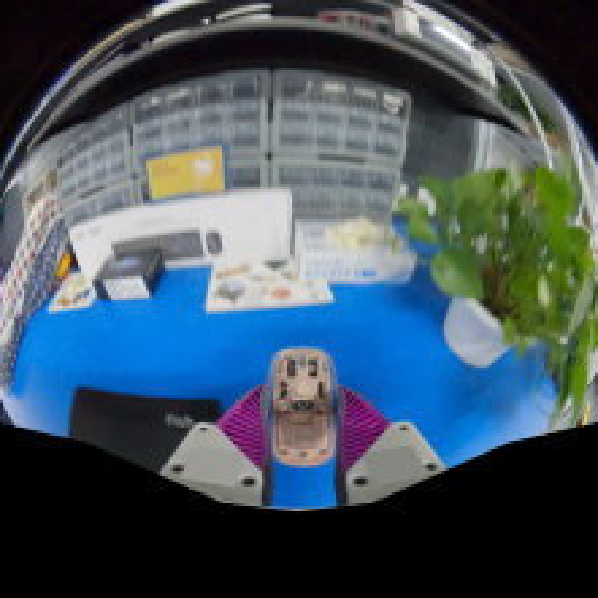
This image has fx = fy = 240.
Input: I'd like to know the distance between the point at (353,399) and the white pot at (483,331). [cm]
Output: Roughly 24.8 centimeters.
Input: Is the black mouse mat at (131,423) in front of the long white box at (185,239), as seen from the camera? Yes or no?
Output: yes
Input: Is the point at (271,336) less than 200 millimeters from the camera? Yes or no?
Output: no
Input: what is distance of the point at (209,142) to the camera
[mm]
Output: Its depth is about 352 millimeters.
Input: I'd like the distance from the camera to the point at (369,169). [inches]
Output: 17.0 inches.
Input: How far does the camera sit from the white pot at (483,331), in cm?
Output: Maybe 24.6 centimeters.
